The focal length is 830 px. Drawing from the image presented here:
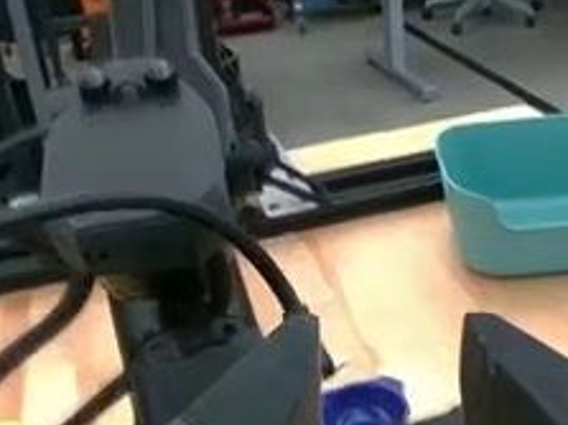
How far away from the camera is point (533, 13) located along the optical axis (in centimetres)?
405.9

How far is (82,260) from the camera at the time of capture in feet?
0.868

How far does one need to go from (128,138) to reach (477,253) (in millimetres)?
408

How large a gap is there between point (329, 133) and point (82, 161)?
111.62 inches

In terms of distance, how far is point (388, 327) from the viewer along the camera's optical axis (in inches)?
23.03

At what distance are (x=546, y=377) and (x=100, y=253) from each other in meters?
0.199

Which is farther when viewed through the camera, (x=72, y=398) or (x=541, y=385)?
(x=72, y=398)

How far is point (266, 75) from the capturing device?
149.00 inches

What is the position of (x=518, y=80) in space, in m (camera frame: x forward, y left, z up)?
(3.374, -0.971, 0.549)

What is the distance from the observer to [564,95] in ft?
10.414

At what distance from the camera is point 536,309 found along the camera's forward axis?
0.582 m

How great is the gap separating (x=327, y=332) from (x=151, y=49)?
1.032 ft

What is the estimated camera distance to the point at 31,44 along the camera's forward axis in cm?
266.9

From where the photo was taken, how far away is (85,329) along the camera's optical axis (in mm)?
627

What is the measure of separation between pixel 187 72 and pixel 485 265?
1.256 ft

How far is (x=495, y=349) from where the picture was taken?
0.299ft

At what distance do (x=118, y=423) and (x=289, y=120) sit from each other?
9.003 ft

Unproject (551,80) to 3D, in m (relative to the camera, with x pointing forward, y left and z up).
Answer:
(3.335, -1.097, 0.543)

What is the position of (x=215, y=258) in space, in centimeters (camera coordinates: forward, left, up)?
(29.4, 2.4, -1.6)
